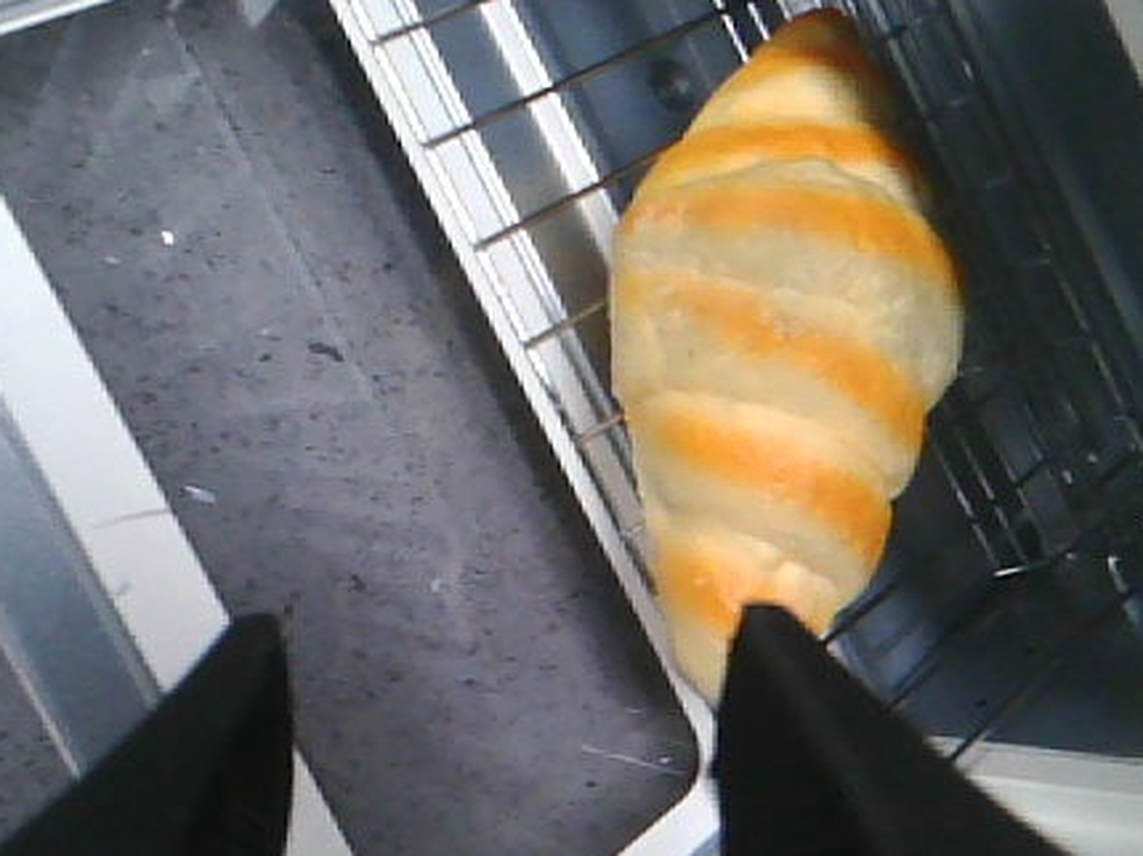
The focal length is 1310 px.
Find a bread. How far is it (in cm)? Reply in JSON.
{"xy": [788, 299], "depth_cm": 25.8}
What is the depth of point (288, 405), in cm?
32.2
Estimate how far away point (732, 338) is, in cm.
26.1
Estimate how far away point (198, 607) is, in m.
0.27
